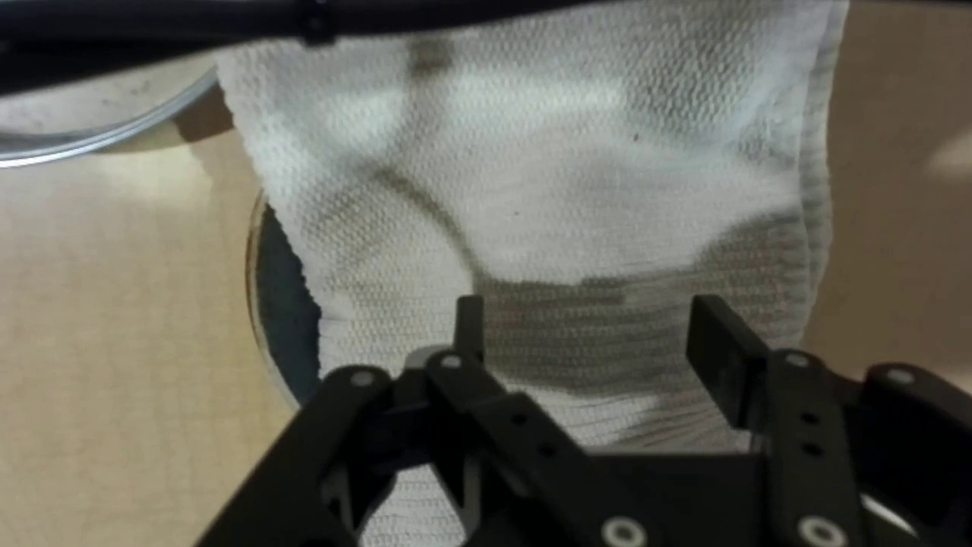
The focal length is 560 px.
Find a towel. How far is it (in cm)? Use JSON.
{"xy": [553, 189], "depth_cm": 17.0}
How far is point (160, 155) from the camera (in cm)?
18.6
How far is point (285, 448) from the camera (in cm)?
9.4
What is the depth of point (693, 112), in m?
0.162
